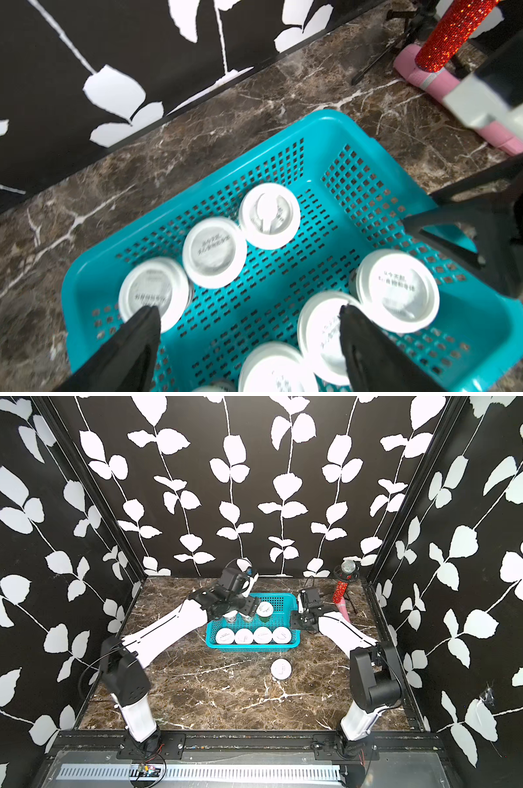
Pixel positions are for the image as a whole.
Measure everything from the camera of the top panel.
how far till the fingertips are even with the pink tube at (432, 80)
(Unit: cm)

32.5 centimeters

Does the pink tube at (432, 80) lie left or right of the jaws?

Right

